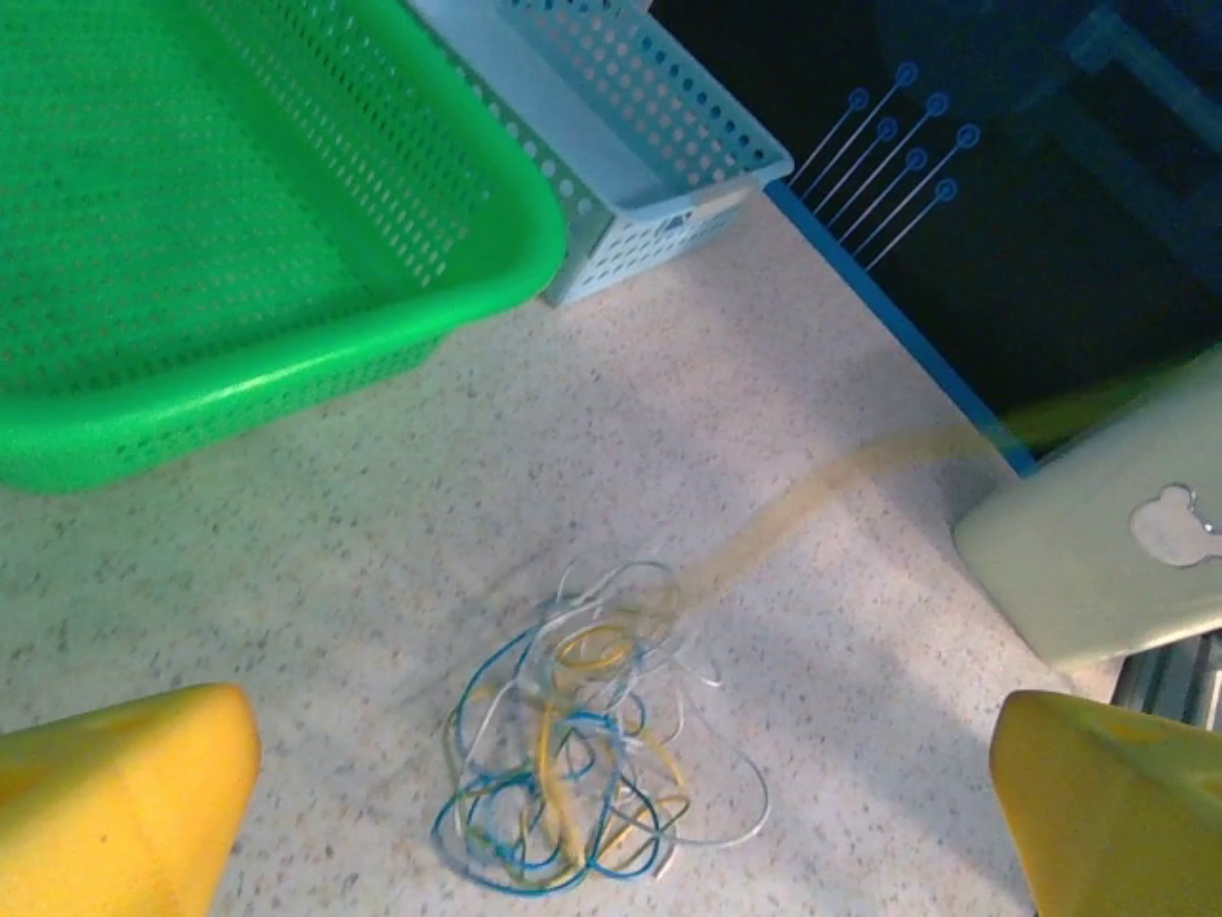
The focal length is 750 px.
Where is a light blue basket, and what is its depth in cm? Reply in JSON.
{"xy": [652, 153], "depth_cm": 57.4}
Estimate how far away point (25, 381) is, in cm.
27.5
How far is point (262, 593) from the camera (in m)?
0.28
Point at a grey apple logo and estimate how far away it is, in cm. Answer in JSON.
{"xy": [1169, 526], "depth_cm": 40.4}
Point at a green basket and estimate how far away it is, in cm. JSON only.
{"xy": [260, 195], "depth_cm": 37.8}
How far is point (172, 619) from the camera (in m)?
0.26
